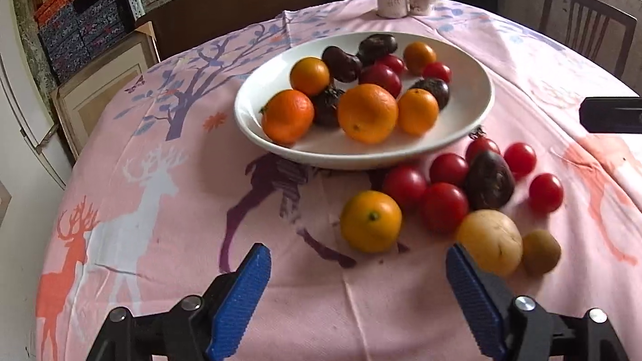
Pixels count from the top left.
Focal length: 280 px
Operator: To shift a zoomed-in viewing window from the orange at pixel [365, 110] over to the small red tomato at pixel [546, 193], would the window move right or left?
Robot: right
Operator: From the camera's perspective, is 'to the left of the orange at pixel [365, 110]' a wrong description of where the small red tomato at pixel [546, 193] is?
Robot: yes
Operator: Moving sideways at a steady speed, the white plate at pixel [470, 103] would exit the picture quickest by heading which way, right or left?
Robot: right
